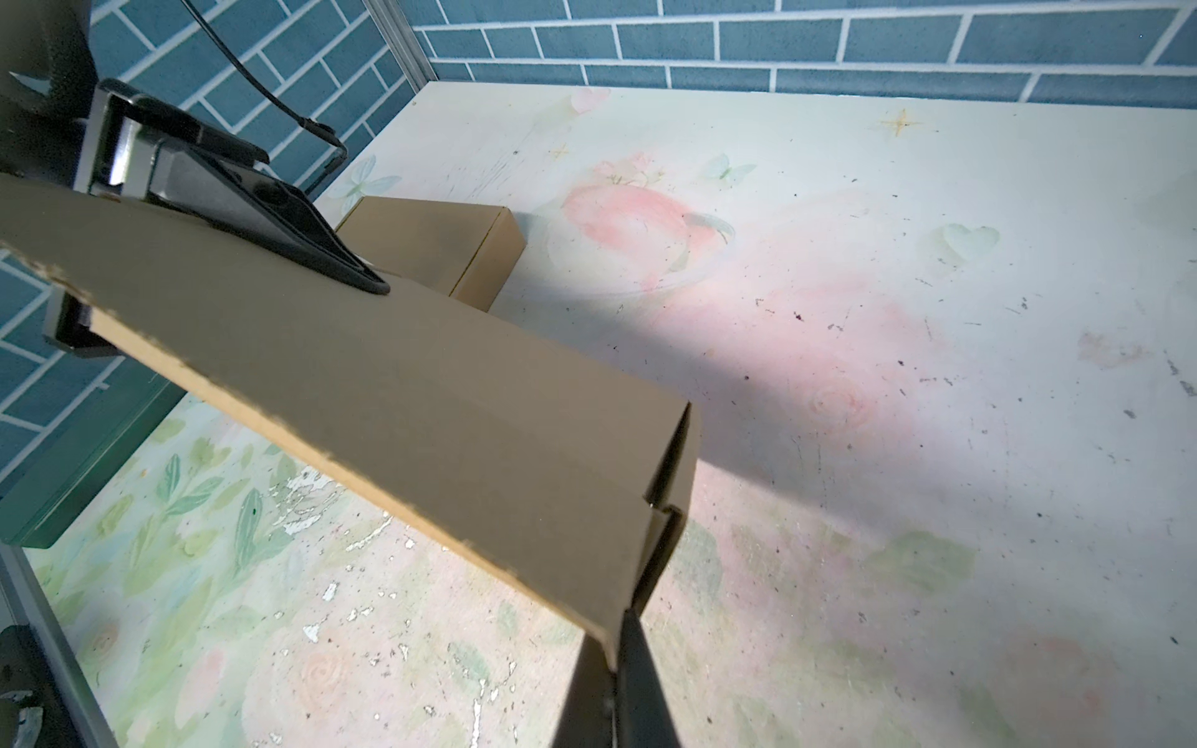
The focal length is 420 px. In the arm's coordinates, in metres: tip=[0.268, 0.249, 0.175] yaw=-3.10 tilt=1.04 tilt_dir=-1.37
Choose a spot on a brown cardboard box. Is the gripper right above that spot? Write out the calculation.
Brown cardboard box: at (446, 245)
Going straight down, the gripper lands at: (604, 633)
Offset right in the image ≈ -0.180 m
Offset up in the image ≈ 0.303 m
Image right, in the arm's axes = (cos(yaw), sin(yaw)) = (cos(-3.10), sin(-3.10)) = (-0.999, -0.042)
Image up, in the arm's axes = (-sin(yaw), cos(yaw)) = (0.042, -0.999)
Move = offset right × image right + offset up × image up = -0.180 × (-0.999, -0.042) + 0.303 × (0.042, -0.999) = (0.193, -0.295) m
Goal = tip + move = (0.268, 0.249) + (0.193, -0.295) = (0.461, -0.046) m
Length of the move = √(0.193² + (-0.295)²) = 0.353 m
Lined up (within 0.02 m)? 0.353 ≥ 0.02, so no
